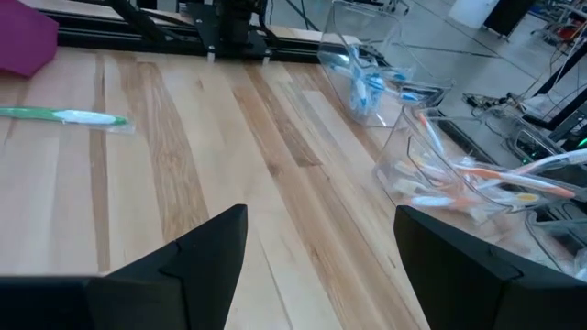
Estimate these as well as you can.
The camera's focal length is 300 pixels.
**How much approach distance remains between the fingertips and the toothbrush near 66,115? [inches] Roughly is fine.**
10 inches

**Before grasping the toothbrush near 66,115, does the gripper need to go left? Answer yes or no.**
yes

